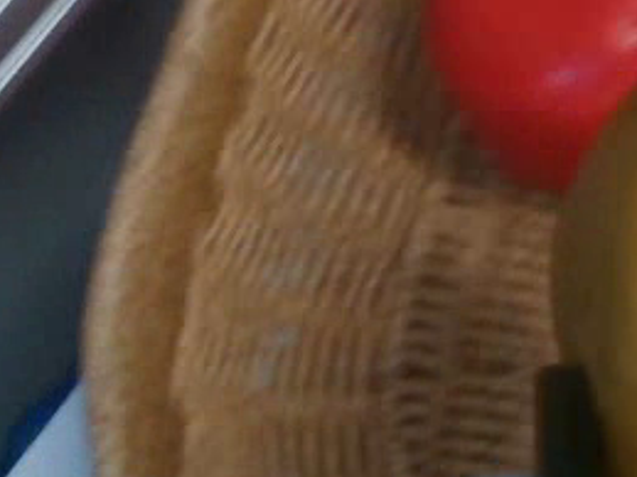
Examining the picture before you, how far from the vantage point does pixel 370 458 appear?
0.346m

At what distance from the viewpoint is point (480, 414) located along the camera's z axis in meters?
0.344

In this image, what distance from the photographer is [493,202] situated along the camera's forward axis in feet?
1.178

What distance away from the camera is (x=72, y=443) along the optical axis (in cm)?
37.3

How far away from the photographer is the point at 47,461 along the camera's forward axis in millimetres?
373

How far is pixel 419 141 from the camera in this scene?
368 millimetres
